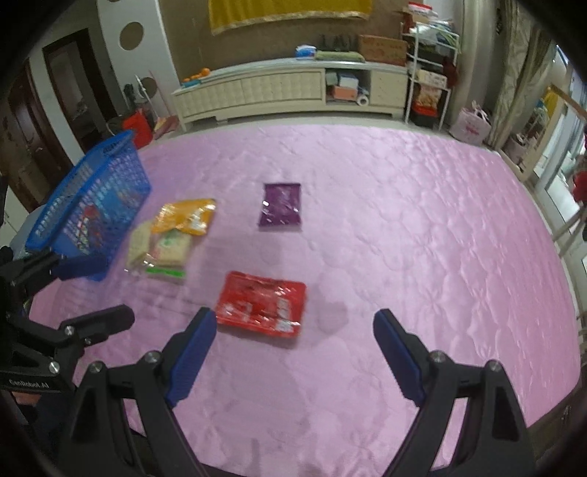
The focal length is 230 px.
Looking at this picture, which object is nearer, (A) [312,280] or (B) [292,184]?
(A) [312,280]

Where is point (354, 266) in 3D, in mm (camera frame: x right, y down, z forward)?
(67, 19, 246)

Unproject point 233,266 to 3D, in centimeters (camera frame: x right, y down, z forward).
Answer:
(-7.1, 2.1, 25.9)

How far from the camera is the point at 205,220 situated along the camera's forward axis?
0.289 m

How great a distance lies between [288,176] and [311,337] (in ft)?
0.798

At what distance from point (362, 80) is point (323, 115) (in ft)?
1.318

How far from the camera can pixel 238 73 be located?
112.9 cm

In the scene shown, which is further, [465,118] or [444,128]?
[444,128]

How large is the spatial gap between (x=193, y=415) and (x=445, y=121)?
198.7cm

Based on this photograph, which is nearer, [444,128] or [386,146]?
[386,146]

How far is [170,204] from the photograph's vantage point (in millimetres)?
304

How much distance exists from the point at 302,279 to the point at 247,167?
0.765 feet

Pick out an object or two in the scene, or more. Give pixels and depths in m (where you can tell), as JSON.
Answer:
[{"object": "pink quilted bed", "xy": [403, 239], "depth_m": 0.260}, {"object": "cream cabinet", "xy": [294, 92], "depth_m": 1.262}, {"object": "orange packet", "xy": [187, 217], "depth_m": 0.285}, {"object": "red packet", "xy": [262, 304], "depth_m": 0.222}, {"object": "purple packet", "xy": [280, 207], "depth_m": 0.301}, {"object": "blue basket", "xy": [92, 206]}]

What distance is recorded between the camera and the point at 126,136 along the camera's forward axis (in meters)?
0.287

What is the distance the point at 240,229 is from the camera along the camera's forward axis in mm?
290

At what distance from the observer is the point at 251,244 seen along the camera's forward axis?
0.275 metres

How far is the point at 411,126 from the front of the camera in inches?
50.11

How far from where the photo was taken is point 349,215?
0.942 feet
